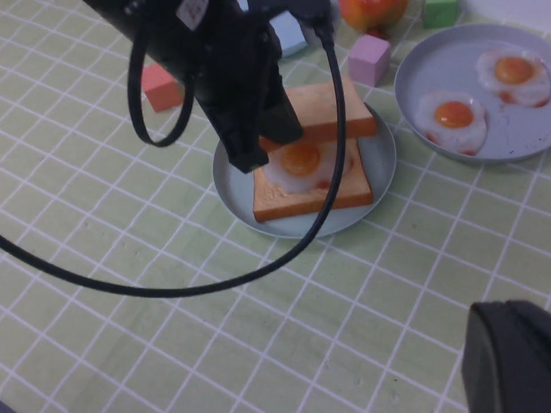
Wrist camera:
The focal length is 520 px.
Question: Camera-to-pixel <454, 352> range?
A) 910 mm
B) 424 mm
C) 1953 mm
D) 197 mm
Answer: B) 424 mm

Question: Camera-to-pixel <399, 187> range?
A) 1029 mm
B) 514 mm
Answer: B) 514 mm

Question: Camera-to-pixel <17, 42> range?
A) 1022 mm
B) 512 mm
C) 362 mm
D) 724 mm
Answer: D) 724 mm

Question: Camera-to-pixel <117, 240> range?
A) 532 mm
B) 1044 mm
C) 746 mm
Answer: A) 532 mm

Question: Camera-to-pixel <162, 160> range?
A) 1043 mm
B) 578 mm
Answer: B) 578 mm

